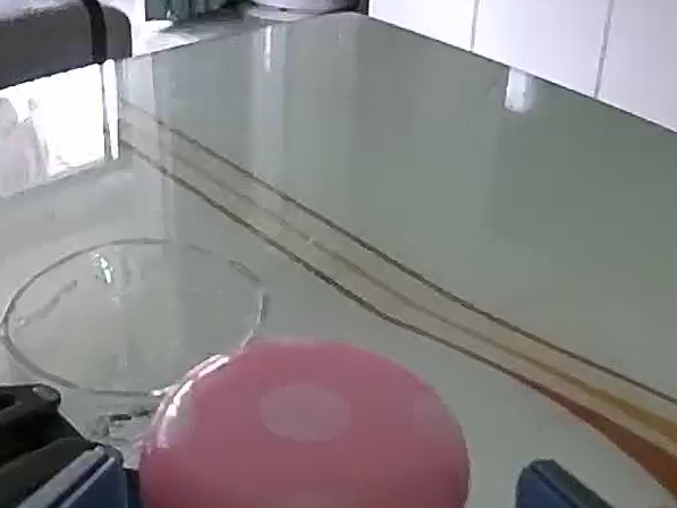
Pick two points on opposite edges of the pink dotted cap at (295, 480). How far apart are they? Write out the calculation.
True size ≈ 5.2 cm
Edge pixels: (141, 480), (468, 480)
Size in the image = 468 − 141 = 327 px
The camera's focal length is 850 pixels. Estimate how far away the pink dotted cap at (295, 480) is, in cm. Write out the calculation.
Depth = focal length × true size ÷ size in the image = 850 × 5.2 ÷ 327 = 13.5 cm
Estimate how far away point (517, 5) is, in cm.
188.0
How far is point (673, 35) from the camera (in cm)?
158.9
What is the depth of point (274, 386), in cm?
13.7
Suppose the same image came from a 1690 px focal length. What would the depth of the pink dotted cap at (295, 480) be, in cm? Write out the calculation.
Depth = focal length × true size ÷ size in the image = 1690 × 5.2 ÷ 327 = 26.9 cm
